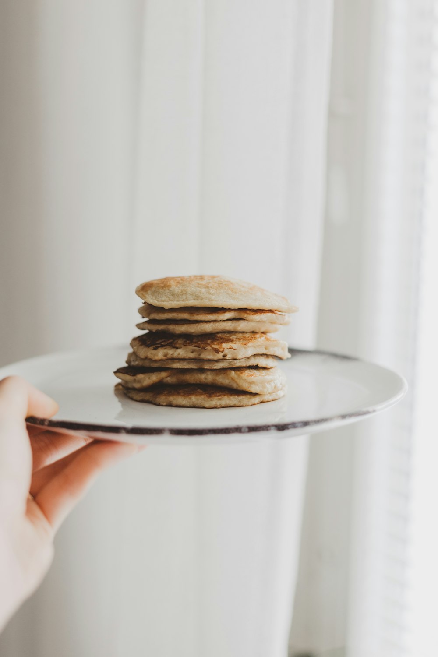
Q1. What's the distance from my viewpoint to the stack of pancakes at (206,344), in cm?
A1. 58.5 centimeters

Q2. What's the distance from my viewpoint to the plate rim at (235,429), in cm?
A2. 49.0 centimeters

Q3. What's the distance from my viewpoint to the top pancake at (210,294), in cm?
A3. 58.5 centimeters

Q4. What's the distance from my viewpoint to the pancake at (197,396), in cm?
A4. 57.9 centimeters

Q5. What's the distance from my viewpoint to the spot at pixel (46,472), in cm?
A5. 67.4 centimeters

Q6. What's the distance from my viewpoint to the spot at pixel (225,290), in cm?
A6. 58.9 centimeters

